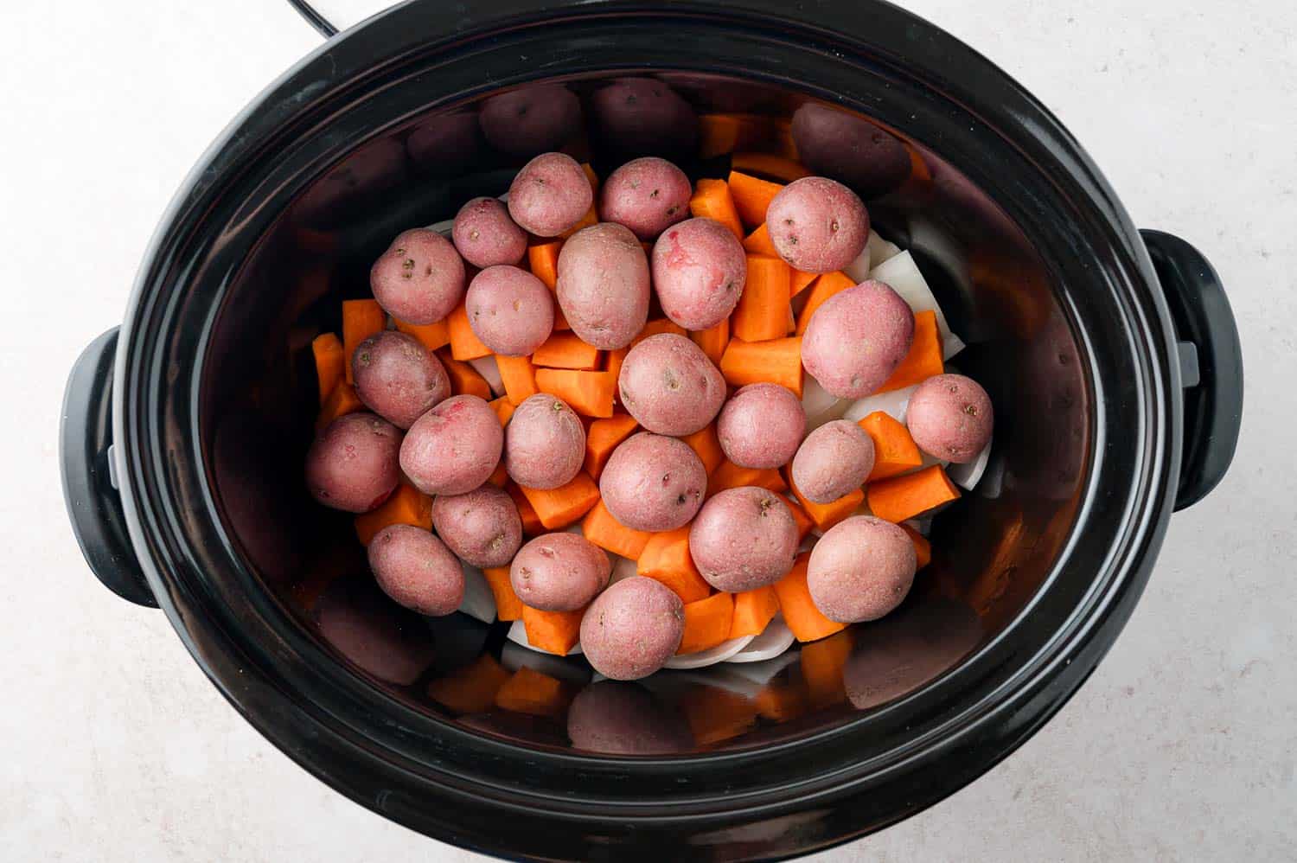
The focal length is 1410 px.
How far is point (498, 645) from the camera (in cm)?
56.2
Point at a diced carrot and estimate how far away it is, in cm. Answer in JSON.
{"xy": [910, 494], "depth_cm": 54.7}
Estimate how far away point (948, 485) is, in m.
0.54
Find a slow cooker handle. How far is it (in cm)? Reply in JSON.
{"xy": [1200, 363], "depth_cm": 49.0}
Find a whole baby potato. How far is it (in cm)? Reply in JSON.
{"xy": [603, 285], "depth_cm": 52.3}
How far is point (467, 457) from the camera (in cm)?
52.8
